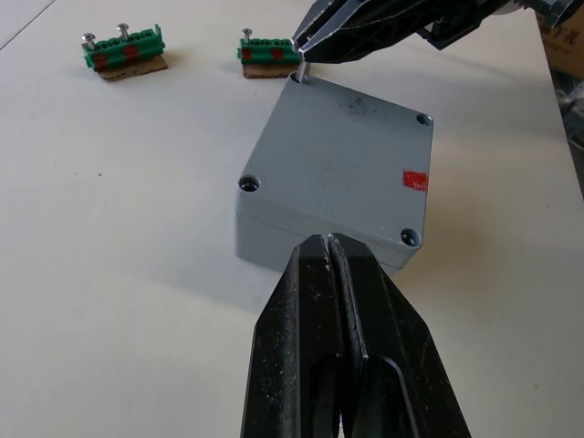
please estimate depth for the lid seen at [342, 151]
Answer: ~149 millimetres
please estimate depth for the spot at [182, 336]
Answer: ~151 millimetres
please estimate depth for the small silver screw seen at [301, 73]
Answer: ~165 millimetres
please estimate depth for the spot at [230, 284]
Answer: ~169 millimetres
